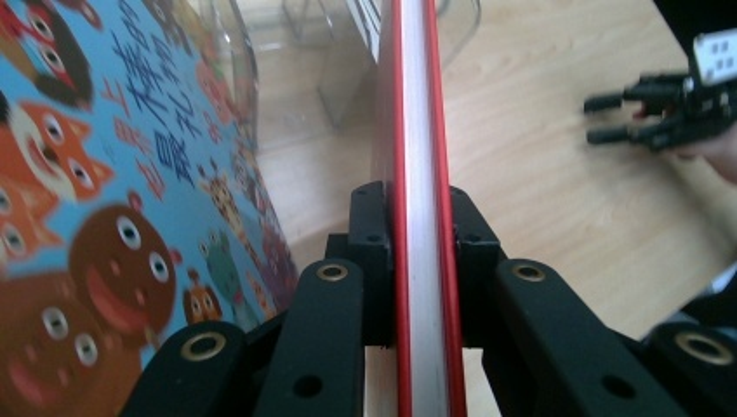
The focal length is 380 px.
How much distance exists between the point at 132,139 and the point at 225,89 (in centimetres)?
19.4

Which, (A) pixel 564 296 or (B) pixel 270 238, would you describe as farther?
(B) pixel 270 238

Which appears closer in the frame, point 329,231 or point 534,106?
point 329,231

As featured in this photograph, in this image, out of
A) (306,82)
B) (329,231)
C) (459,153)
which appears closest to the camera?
(329,231)

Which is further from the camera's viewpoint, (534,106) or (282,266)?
(534,106)

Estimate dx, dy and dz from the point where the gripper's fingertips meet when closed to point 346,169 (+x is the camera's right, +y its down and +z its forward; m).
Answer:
(-0.030, -0.039, 0.245)

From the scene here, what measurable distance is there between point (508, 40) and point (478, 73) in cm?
7.6

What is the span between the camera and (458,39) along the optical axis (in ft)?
0.962

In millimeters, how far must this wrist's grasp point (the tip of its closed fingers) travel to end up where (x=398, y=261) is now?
34

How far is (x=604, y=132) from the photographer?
17.08 inches

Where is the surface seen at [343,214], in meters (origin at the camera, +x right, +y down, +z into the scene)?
(-0.023, 0.005, 0.344)

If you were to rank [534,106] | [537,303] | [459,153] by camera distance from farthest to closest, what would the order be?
1. [534,106]
2. [459,153]
3. [537,303]

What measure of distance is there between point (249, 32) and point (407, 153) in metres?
0.342

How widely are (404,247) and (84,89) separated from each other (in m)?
0.124

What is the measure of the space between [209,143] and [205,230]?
75 mm

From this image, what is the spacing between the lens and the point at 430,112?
0.309 ft

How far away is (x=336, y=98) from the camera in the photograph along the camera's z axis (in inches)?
14.71

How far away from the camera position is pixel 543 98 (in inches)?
18.13

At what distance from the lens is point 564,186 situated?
0.433 m

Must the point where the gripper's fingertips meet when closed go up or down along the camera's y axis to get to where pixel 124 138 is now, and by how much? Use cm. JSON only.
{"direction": "up", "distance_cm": 2.8}

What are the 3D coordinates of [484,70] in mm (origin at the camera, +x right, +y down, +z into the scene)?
(136, -163, 443)

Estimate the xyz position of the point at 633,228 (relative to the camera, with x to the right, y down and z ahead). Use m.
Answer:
(0.317, 0.024, 0.448)

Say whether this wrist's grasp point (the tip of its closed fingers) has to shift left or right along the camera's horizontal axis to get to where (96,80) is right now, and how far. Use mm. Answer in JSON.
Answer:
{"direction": "left", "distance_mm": 109}

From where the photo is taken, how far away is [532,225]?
405 millimetres

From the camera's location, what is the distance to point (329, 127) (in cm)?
36.3

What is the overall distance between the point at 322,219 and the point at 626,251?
358 mm

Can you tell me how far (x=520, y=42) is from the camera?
475mm
